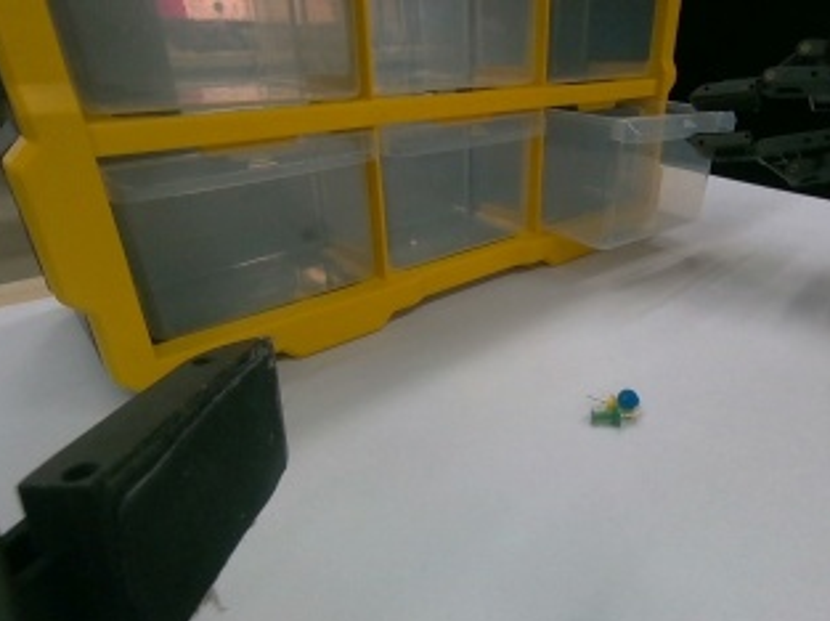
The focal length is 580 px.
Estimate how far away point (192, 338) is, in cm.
26.2
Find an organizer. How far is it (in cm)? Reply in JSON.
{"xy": [282, 168], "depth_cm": 25.6}
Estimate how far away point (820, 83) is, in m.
0.323
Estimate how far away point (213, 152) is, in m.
0.237
